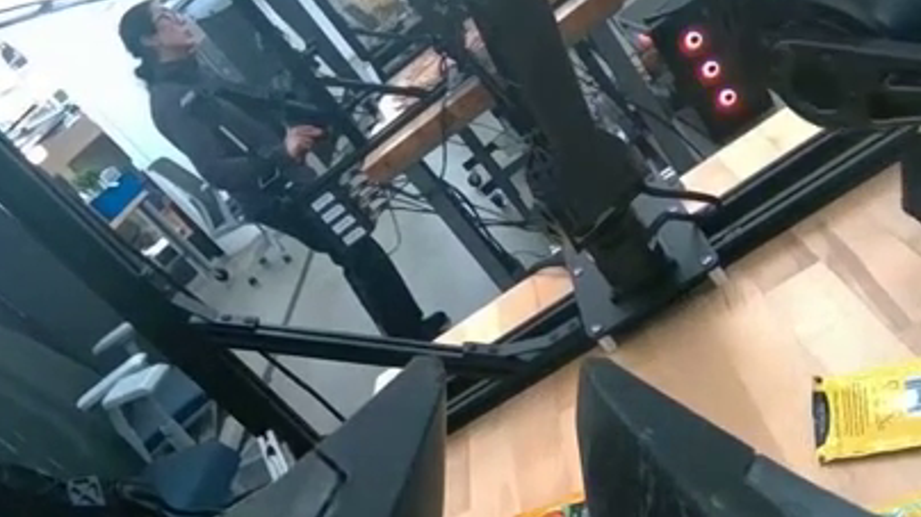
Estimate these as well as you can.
The end effector points straight at the yellow sachet @ (885, 408) after shifting 23.8 centimeters right and 16.2 centimeters down.
The depth of the yellow sachet @ (885, 408) is 41.9 centimeters.
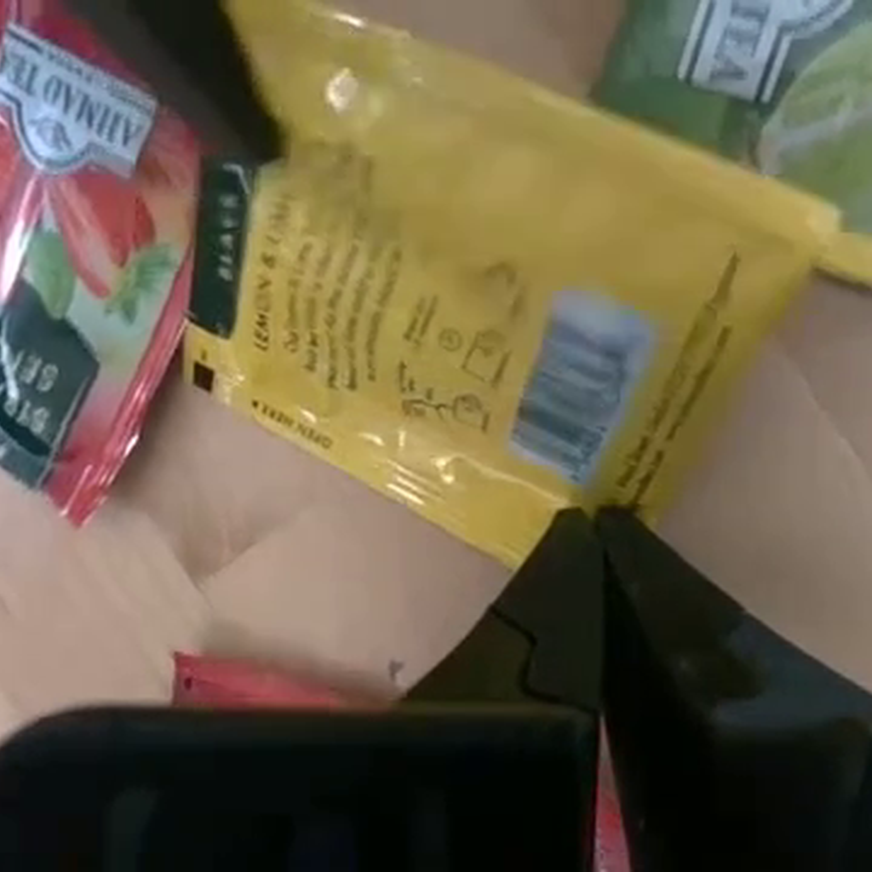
The end effector points straight at the red sachet @ (3, 311) after shifting 8.2 centimeters left and 3.3 centimeters up.
The depth of the yellow sachet @ (500, 277) is 9.3 centimeters.
